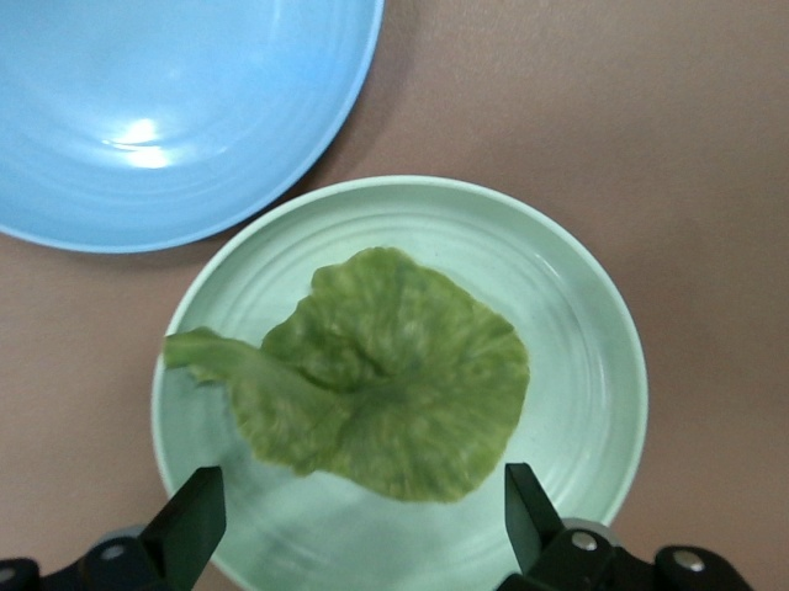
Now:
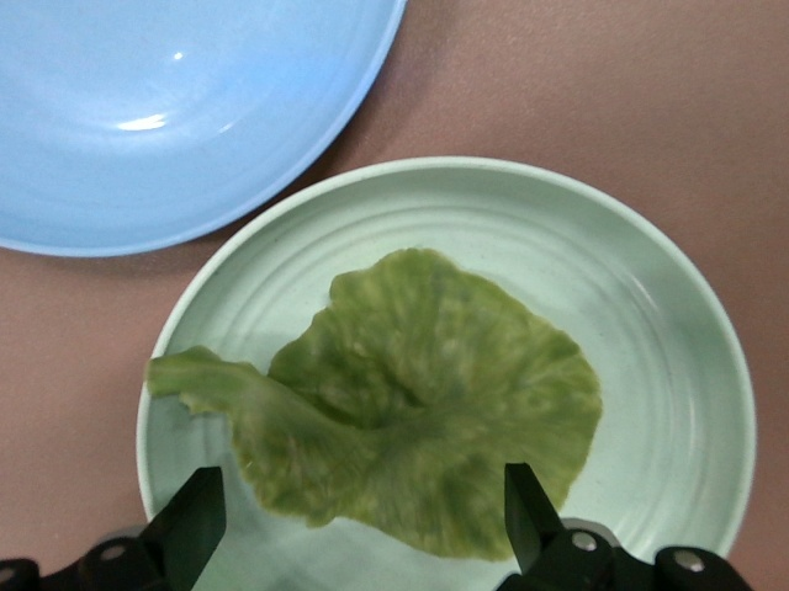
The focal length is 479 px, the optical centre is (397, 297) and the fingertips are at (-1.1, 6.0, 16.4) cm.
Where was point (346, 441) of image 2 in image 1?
[325, 403]
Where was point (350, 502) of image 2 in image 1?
[329, 458]
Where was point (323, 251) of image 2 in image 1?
[306, 249]
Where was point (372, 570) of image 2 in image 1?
[347, 516]
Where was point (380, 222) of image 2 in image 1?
[353, 225]
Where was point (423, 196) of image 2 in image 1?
[387, 205]
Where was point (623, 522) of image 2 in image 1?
[552, 472]
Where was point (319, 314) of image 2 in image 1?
[303, 301]
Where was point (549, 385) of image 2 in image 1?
[489, 358]
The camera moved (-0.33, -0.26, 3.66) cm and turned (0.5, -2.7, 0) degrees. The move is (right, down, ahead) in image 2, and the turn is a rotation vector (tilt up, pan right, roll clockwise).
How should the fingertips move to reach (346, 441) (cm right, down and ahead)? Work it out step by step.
In image 1: (325, 403)
Lens distortion: small
With the camera's turn undone = (325, 403) rotated by (-0.5, 2.7, 0) degrees = (348, 407)
Disparity in y = 407 - 441 = -34 px
Pixels from centre = 407 - 297 = 110 px
Depth = (focal length * move down - pixels from centre * move ahead) / disparity = (479 * (-0.26) - 110 * 3.66) / (-34) = (-124.54 - 402.6) / (-34) = -527.14 / (-34) = 15.5 cm
Right of the camera = (x - centre x) * depth / focal length = (346 - 397) * 15.5 / 479 = -1.7 cm
Down from the camera = (y - centre y) * depth / focal length = (441 - 297) * 15.5 / 479 = 4.7 cm
Offset = (right, down, depth) - fingertips = (-1.7, 4.7, 15.5) - (-1.1, 6.0, 16.4) = (-0.6, -1.3, -0.9) cm
Between the fingers? maybe
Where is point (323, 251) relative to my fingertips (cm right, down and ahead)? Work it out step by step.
In image 1: (306, 249)
Lens distortion: small
With the camera's turn undone = (306, 249) rotated by (-0.5, 2.7, 0) degrees = (329, 254)
Disparity in x = 329 - 323 = 6 px, too small to triangulate
Depth by eye ≈ 15.4 cm
Right of the camera = (x - centre x) * depth / focal length = (323 - 397) * 15.4 / 479 = -2.4 cm
Down from the camera = (y - centre y) * depth / focal length = (251 - 297) * 15.4 / 479 = -1.5 cm
Offset = (right, down, depth) - fingertips = (-2.4, -1.5, 15.4) - (-1.1, 6.0, 16.4) = (-1.3, -7.5, -1.0) cm
Between the fingers? no
